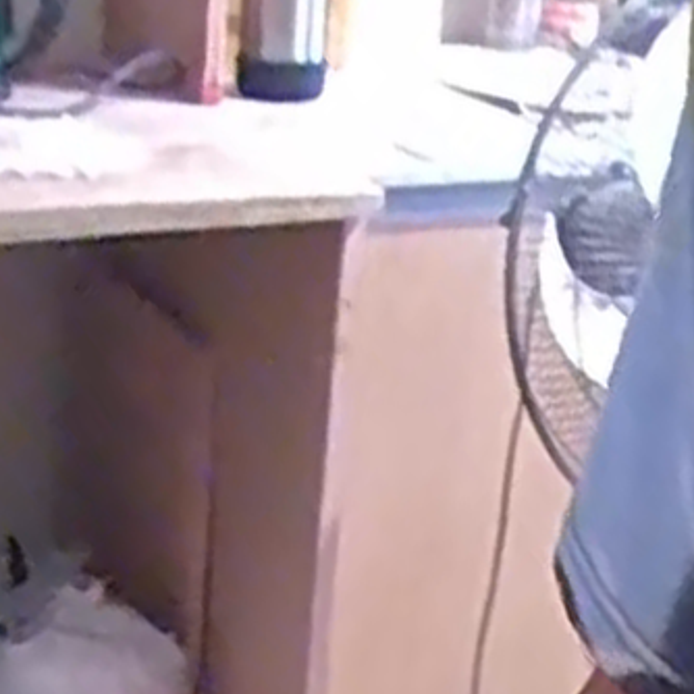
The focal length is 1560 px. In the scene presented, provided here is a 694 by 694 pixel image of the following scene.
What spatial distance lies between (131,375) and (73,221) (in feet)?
0.940

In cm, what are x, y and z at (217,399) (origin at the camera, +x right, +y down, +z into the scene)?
(-14.0, 5.7, 167.4)

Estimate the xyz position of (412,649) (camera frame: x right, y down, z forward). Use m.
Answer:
(0.080, 0.366, 1.882)

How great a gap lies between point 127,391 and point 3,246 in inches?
11.98

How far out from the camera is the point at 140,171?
1518 millimetres

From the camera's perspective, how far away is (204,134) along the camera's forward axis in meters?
1.689

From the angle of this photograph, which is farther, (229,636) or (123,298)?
(229,636)

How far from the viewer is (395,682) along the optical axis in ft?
6.184

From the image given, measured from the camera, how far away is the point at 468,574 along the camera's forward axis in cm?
190.3

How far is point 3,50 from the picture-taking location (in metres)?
1.803

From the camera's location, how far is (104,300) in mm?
1492

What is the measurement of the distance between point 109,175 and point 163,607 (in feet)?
2.030

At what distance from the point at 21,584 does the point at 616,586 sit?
59.05 inches

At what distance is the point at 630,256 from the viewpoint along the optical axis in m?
1.105

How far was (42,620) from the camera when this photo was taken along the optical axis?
1.776 m

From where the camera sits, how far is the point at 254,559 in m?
1.864

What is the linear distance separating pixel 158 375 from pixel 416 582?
445 millimetres

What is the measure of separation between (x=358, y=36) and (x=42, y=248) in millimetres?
648

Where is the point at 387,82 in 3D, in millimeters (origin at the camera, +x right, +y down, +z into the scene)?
(48, -328, 1983)
